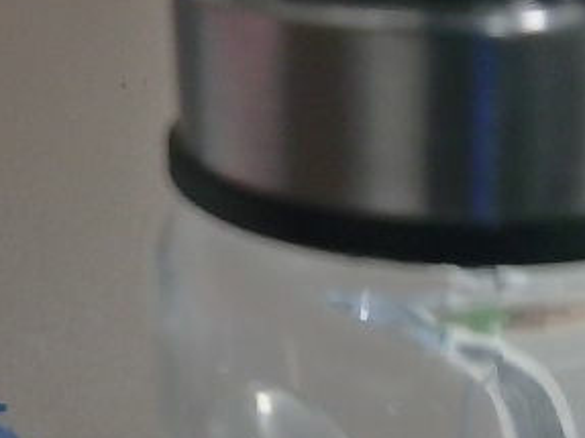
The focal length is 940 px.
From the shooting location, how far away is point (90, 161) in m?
0.398

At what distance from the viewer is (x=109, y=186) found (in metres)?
0.403

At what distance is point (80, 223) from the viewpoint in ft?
1.235

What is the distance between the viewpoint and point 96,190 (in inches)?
15.54

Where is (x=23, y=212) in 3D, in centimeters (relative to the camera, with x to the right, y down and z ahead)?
(-9.7, -0.2, 34.8)

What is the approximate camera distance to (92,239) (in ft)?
1.243

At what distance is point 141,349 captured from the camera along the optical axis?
37.9 centimetres

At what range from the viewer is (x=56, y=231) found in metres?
0.360

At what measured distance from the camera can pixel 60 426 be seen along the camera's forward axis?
1.057 ft

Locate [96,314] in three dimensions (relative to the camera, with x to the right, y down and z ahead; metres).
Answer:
(-0.074, 0.036, 0.363)

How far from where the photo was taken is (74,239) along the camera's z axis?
0.368m
